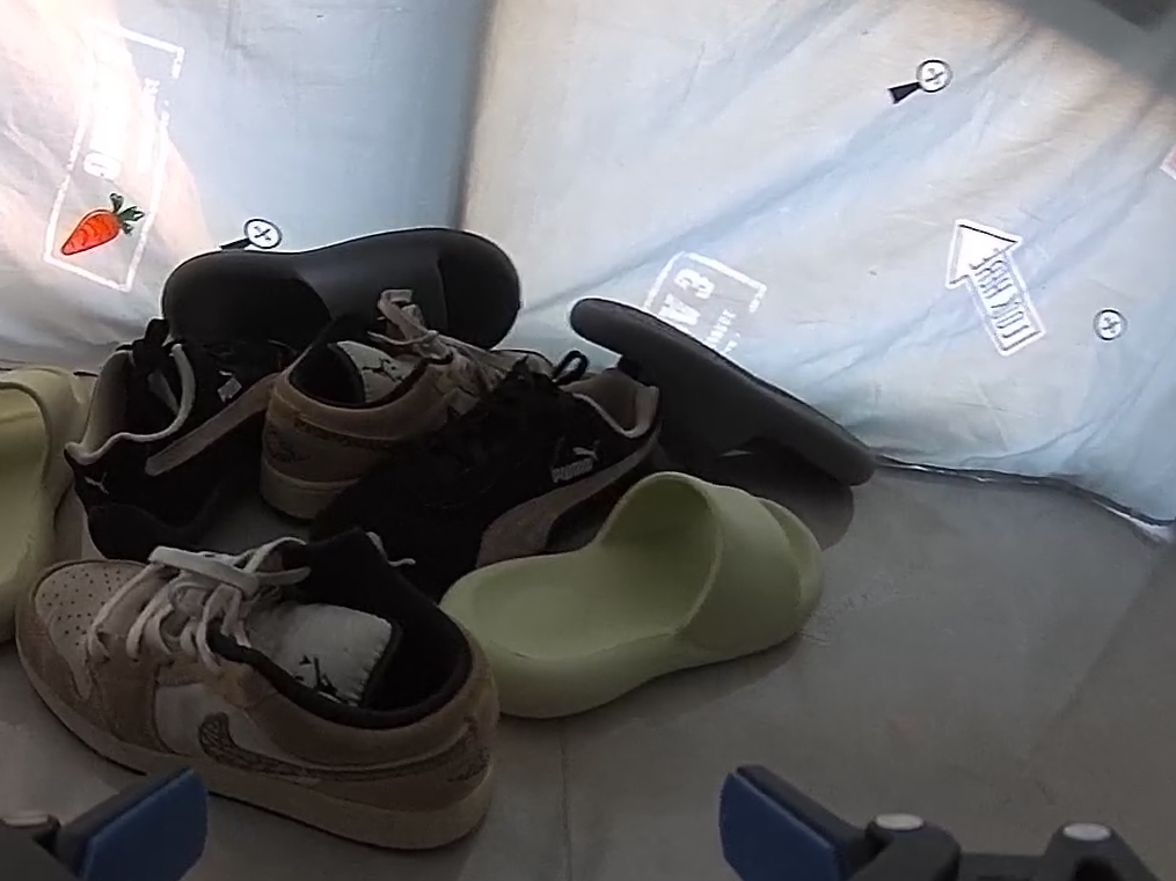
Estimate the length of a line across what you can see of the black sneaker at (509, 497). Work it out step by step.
Real size ≈ 8.8 cm
Edges: (453, 419), (545, 546)
Apparent size = √((545 - 453)² + (546 - 419)²) = 157 px
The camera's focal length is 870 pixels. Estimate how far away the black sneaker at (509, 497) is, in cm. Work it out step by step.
Distance from the camera = focal length × real size / apparent size = 870 × 8.8 / 157 = 48.8 cm
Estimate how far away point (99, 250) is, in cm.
63.2
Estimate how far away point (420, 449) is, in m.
0.48
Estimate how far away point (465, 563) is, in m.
0.45
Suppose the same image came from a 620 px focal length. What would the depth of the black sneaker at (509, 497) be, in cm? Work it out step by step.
Distance from the camera = focal length × real size / apparent size = 620 × 8.8 / 157 = 34.8 cm
